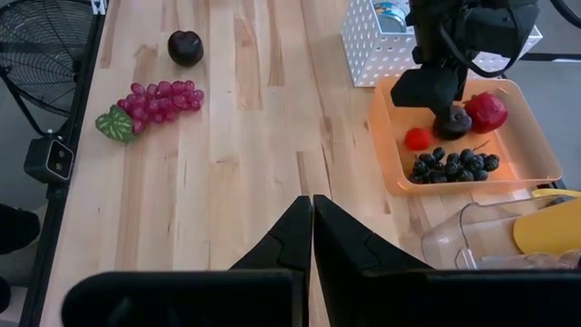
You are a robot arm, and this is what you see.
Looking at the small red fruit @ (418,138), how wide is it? I'd estimate 4.4 cm.
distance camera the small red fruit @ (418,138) I'd estimate 47.6 cm.
